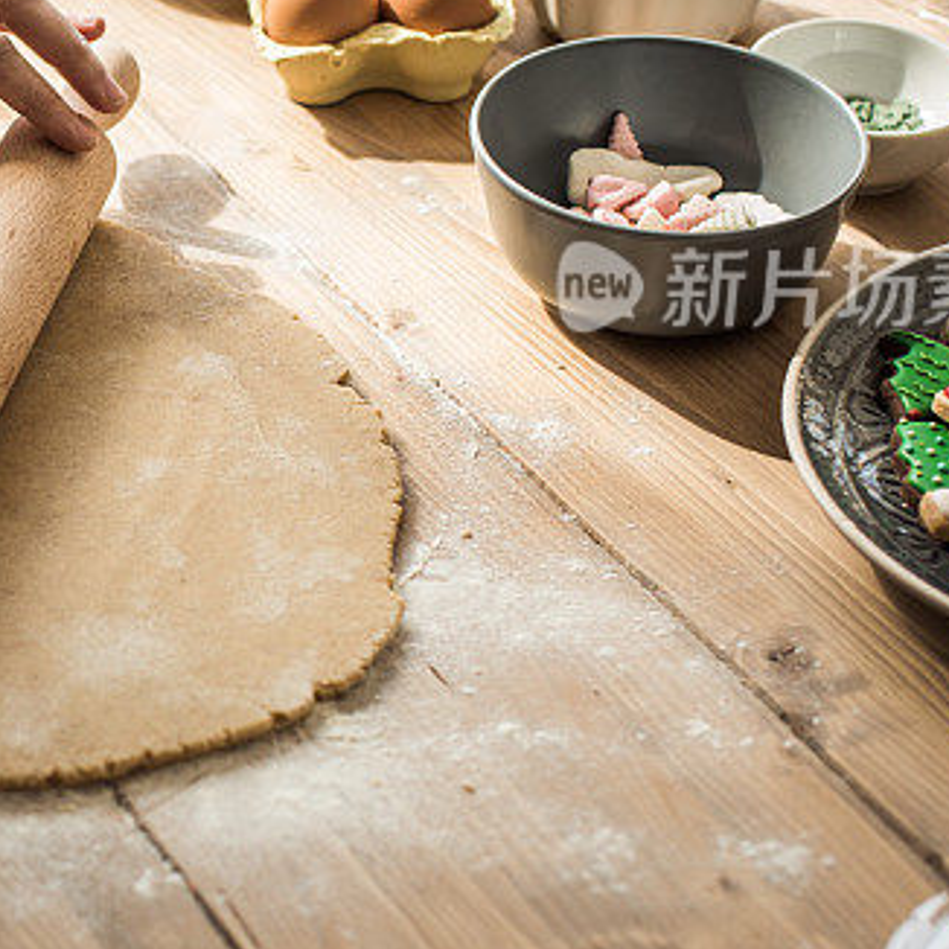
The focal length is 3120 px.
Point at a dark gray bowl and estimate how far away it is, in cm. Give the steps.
Location: (670, 129)
Endpoints: (475, 161), (851, 193)
Span in pixels = √((851 - 475)² + (193 - 161)²) = 377 px
True span ≈ 15.0 cm
Distance from the camera = focal length · true span / span in pixels = 3120 · 15.0 / 377 = 124.1 cm
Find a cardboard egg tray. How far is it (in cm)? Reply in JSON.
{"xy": [391, 39], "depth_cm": 134.2}
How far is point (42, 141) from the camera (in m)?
1.263
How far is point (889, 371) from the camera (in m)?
1.173
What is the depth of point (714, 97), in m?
1.265
